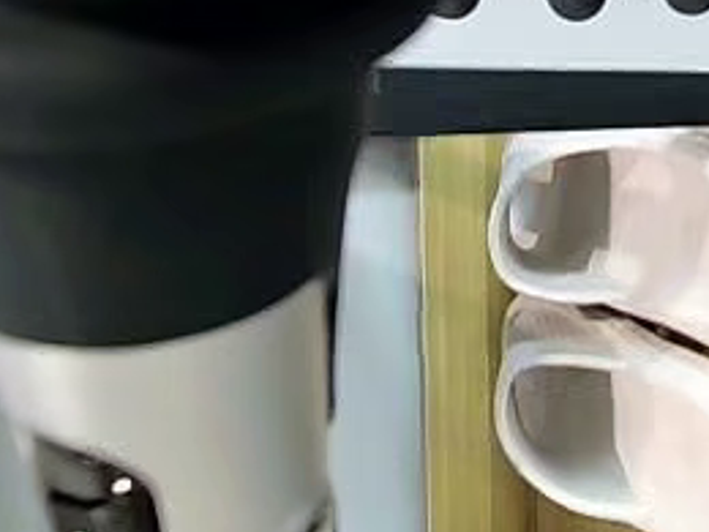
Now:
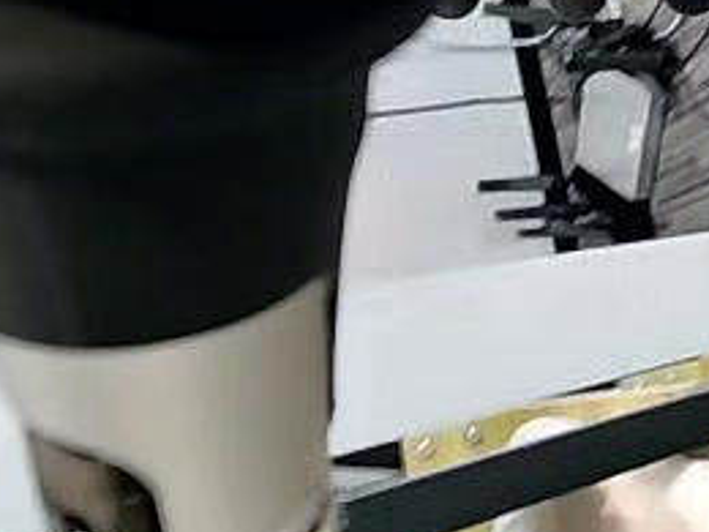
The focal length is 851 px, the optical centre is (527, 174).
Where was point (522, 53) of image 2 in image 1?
out of view
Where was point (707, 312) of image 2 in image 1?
out of view
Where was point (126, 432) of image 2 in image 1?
on the gripper
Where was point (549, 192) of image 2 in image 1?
out of view
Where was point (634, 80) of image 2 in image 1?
out of view
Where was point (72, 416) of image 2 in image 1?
on the gripper
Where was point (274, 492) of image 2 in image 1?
on the gripper
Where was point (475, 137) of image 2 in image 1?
out of view
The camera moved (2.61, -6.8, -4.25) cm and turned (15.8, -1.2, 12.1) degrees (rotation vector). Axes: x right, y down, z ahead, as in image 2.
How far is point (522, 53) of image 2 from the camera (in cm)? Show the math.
Match in image 1: out of view, so can't triangulate
Depth by eye ≈ 144.2 cm
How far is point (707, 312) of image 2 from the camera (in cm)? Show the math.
Match in image 1: out of view, so can't triangulate
Depth by eye ≈ 78.1 cm
